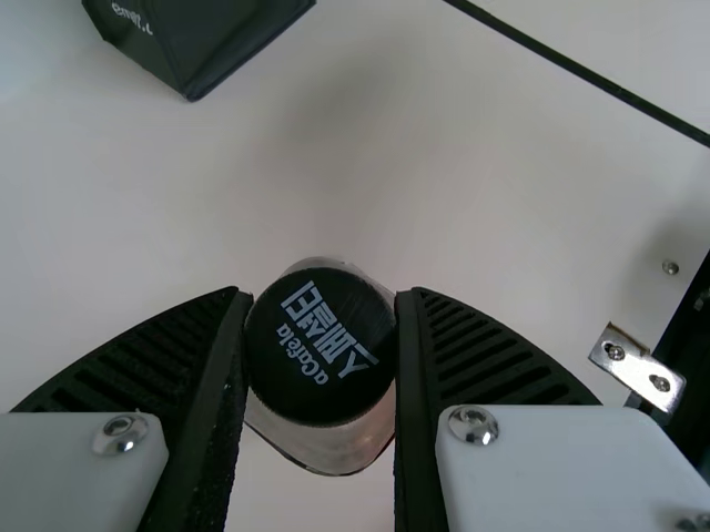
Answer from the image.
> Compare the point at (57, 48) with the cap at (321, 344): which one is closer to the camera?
The cap at (321, 344) is in front.
